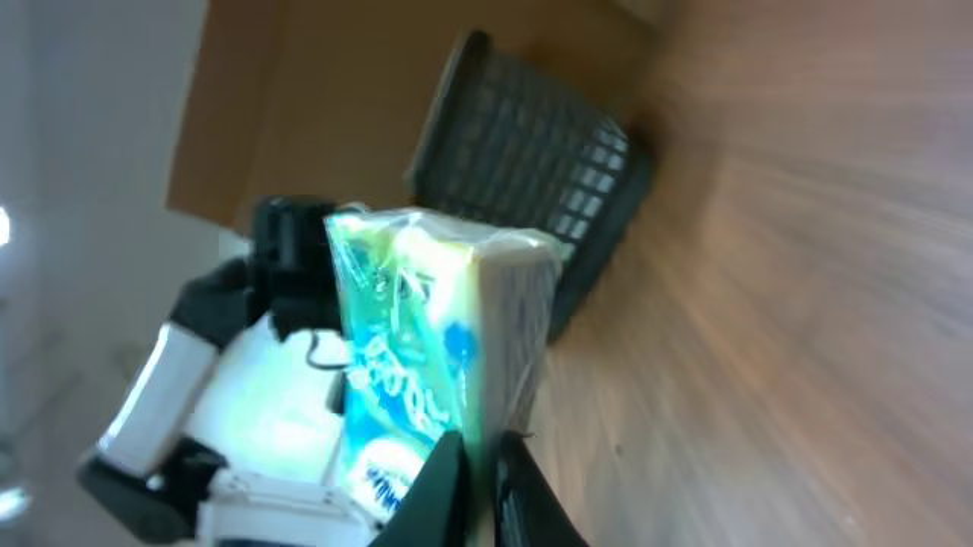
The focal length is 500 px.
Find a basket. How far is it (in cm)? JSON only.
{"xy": [531, 137], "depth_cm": 58.4}
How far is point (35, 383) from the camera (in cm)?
268.7
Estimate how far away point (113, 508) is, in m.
0.470
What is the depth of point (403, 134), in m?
0.928
